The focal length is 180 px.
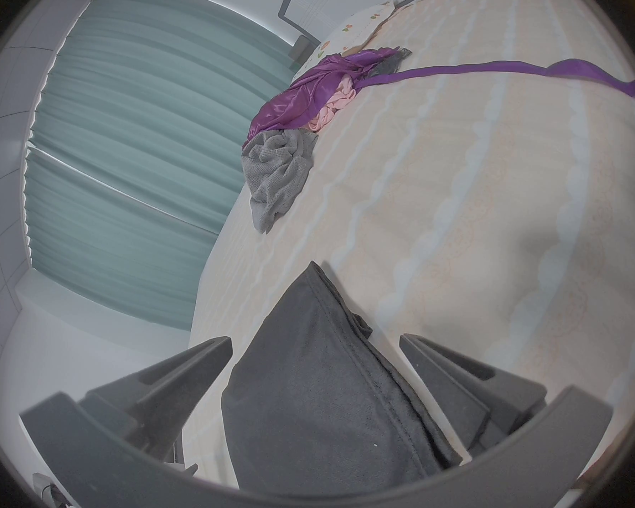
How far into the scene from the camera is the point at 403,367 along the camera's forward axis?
0.101 meters

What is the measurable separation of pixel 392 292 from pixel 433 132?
151 mm

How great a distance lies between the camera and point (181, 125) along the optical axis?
0.988 m

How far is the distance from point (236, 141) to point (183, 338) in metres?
2.467

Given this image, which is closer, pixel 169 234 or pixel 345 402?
pixel 345 402

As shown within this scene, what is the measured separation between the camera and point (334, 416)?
110 millimetres

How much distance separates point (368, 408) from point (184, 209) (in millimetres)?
1775

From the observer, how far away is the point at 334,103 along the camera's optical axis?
329mm

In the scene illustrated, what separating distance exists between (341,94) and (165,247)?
75.50 inches

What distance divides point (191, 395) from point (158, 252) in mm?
2059

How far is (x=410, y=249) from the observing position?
4.99 inches

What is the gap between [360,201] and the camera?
0.185 m

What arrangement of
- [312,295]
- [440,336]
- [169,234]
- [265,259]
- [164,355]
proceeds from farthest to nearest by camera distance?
[164,355] → [169,234] → [265,259] → [312,295] → [440,336]

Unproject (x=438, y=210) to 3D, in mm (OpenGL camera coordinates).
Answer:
(88, 30, -117)

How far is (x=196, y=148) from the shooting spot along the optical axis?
1.135m

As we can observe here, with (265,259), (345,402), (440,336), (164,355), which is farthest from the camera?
(164,355)

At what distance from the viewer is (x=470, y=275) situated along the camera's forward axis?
89 mm

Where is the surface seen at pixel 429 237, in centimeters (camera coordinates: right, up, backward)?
(7.9, 1.1, -11.8)

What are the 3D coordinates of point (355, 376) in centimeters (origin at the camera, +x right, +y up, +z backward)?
(2.8, -8.9, -12.0)

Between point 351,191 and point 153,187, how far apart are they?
1.733 meters

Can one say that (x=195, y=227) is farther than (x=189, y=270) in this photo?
No

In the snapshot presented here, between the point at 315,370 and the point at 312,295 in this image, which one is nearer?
the point at 315,370

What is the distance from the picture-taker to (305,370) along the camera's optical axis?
0.480 feet
